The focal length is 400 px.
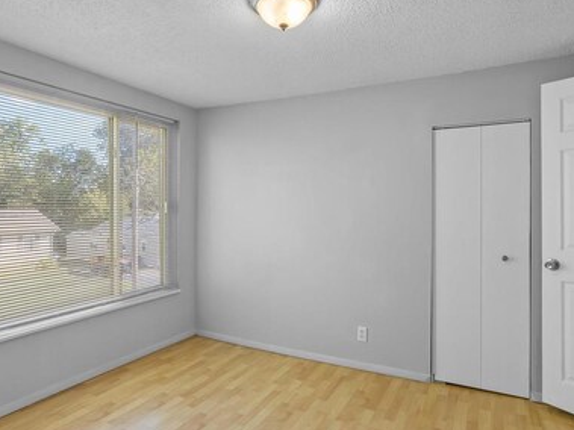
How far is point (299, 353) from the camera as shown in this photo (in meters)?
3.87

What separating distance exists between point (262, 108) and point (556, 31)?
2.50 m

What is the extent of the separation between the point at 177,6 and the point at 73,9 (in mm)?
600

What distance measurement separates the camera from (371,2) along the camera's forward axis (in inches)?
82.6

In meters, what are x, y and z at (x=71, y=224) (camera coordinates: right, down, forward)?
(-1.73, 0.08, 3.14)

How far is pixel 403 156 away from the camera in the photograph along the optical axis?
136 inches

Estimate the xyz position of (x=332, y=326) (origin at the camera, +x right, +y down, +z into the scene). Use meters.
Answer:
(0.42, 1.04, 3.74)

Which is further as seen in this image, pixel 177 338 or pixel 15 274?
pixel 177 338

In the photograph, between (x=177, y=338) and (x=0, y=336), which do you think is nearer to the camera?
(x=0, y=336)

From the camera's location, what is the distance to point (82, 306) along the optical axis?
10.7ft

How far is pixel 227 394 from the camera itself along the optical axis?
3018 mm

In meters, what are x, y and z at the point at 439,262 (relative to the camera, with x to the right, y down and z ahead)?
(1.27, 0.39, 3.34)

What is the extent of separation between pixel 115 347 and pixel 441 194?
308cm

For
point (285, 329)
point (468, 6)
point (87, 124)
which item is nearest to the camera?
point (468, 6)

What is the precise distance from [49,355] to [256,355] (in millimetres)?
1788

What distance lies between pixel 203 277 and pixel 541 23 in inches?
145

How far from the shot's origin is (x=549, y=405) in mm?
2915

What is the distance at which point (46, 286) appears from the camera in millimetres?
3000

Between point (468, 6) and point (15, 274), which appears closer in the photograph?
point (468, 6)

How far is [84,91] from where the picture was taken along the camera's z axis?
123 inches

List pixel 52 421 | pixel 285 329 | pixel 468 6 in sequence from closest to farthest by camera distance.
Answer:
1. pixel 468 6
2. pixel 52 421
3. pixel 285 329

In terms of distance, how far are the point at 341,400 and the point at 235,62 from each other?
8.72 ft

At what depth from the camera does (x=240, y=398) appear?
295cm
